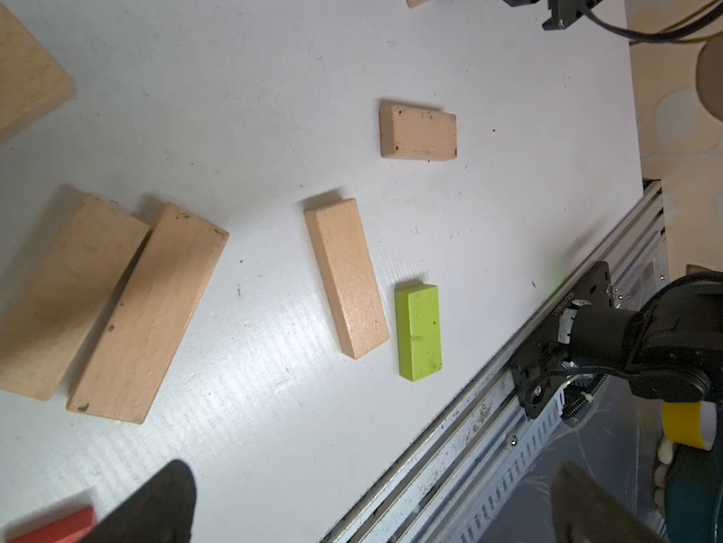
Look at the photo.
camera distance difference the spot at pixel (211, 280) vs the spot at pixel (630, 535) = 120 mm
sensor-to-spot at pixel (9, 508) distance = 151 mm
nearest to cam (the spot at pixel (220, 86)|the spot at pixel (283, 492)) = the spot at pixel (220, 86)
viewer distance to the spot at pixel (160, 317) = 163 mm
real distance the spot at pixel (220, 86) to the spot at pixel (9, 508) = 191 mm
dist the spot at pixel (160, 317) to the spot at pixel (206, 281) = 24 mm
